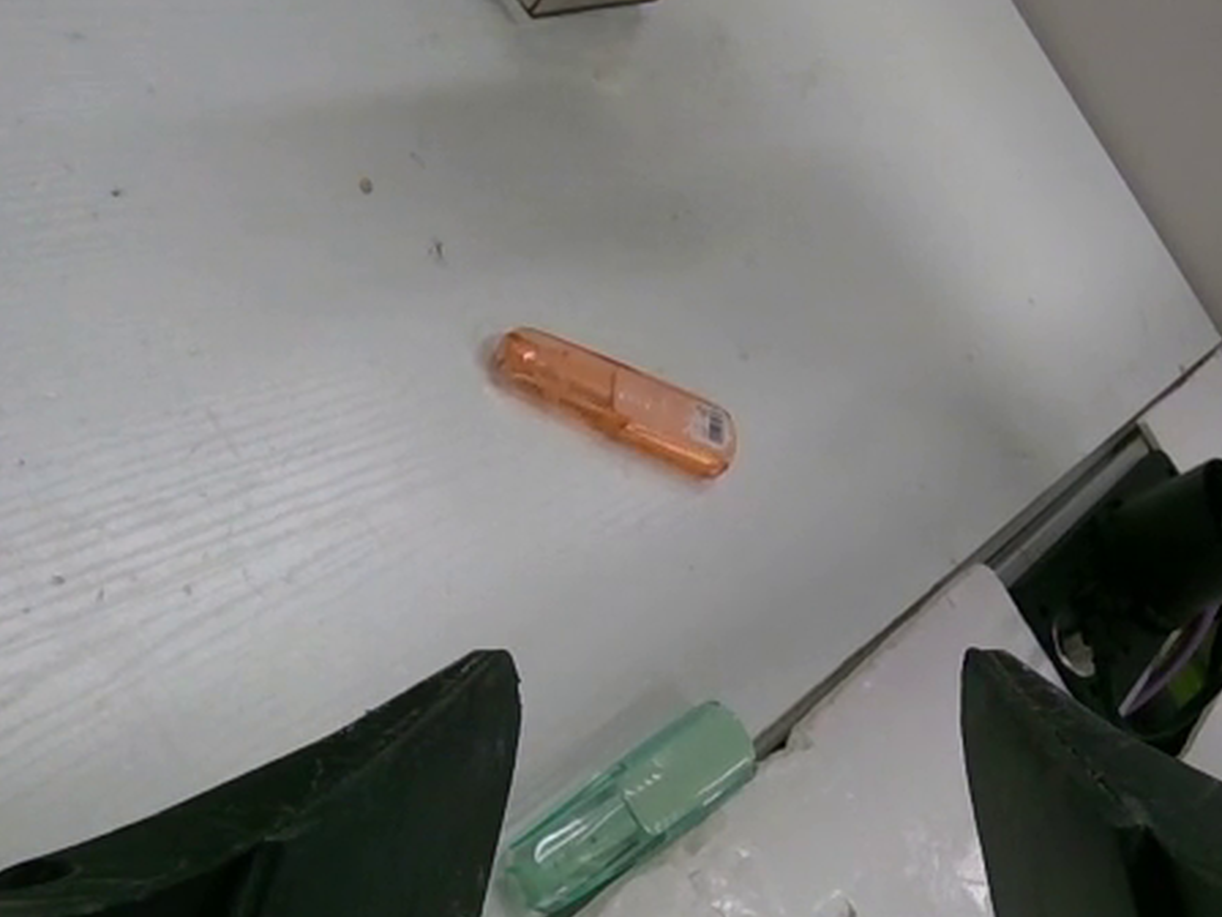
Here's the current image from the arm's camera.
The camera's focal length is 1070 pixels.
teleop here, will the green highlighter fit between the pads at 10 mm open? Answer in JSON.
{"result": false}
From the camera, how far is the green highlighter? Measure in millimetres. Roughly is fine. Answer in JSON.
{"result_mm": 288}
